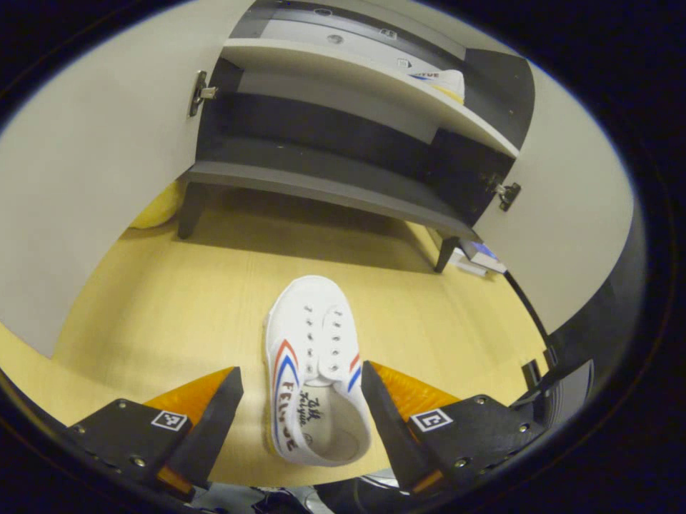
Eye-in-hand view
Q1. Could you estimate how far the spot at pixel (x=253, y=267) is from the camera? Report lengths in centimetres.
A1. 28.5cm

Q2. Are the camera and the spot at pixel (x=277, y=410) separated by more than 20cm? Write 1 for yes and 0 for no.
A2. 0

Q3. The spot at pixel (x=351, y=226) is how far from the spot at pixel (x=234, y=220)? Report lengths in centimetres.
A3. 22.8cm

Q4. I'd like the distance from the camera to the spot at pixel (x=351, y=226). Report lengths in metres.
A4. 0.459m

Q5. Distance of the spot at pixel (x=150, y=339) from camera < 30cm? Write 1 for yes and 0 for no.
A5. 1

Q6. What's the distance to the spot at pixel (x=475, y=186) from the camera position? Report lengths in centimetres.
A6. 37.1cm

